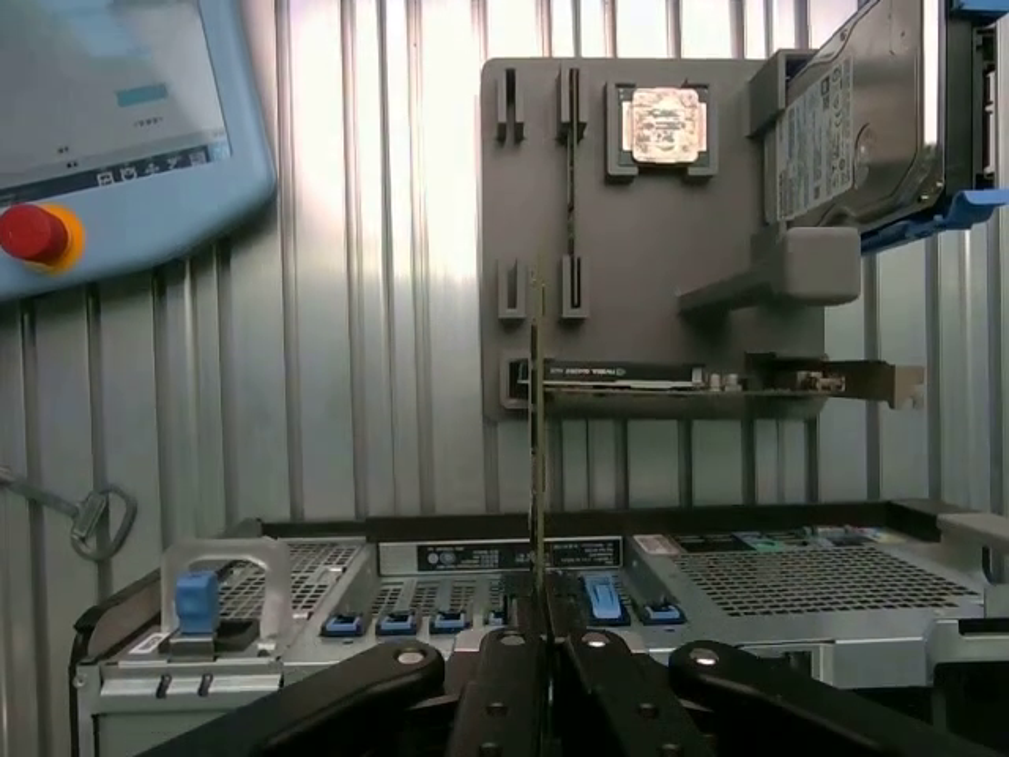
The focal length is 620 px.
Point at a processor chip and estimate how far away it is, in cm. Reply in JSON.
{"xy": [664, 119], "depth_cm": 35.7}
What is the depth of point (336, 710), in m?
0.08
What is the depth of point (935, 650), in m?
0.23
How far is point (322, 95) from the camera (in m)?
0.37
